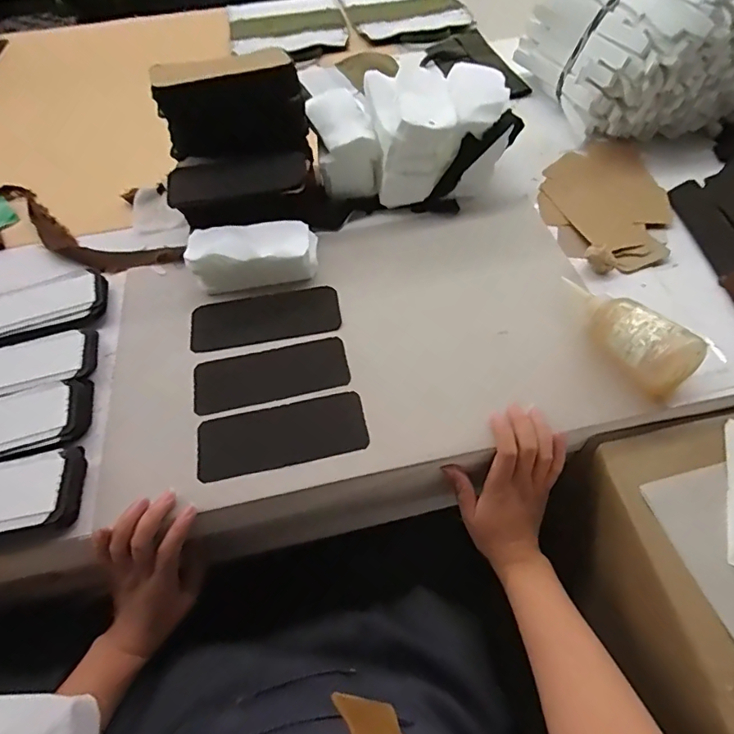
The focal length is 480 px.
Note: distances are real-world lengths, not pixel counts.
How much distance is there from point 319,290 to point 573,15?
574 millimetres

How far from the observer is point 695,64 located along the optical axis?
62.3cm

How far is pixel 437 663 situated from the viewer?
461 millimetres

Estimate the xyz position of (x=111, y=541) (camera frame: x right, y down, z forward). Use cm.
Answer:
(-22.0, 15.2, 42.2)

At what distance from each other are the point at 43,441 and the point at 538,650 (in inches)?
19.37

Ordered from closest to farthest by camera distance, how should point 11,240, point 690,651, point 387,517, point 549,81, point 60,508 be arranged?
point 690,651, point 60,508, point 387,517, point 11,240, point 549,81

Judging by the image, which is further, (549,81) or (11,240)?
(549,81)

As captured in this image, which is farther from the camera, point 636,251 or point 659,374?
point 636,251

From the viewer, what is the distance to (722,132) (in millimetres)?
716

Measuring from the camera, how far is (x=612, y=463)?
0.463 m

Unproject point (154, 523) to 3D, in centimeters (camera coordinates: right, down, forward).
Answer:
(-18.6, 13.8, 42.8)

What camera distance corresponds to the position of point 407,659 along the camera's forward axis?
460 mm

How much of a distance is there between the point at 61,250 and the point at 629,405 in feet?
2.280

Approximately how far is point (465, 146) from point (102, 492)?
56.6 cm

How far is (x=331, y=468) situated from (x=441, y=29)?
3.044 ft

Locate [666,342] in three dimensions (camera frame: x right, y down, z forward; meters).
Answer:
(0.279, -0.022, 0.441)

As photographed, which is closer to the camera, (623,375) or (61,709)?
(61,709)

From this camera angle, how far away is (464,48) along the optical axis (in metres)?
0.921

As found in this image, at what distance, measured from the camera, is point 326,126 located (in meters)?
0.638

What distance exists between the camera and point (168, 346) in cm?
55.2

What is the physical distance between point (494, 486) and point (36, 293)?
562 mm

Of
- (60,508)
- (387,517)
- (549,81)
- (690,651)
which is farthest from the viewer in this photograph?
(549,81)

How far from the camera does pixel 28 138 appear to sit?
3.353 ft
